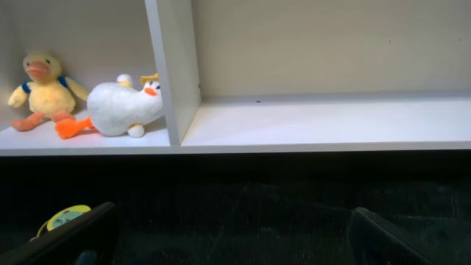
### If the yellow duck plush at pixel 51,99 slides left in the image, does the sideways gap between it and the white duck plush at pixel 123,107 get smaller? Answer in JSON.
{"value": "no"}

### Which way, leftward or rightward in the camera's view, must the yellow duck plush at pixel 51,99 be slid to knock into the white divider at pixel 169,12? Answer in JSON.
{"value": "rightward"}

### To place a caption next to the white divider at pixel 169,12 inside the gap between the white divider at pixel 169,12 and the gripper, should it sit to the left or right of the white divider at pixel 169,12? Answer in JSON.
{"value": "right"}

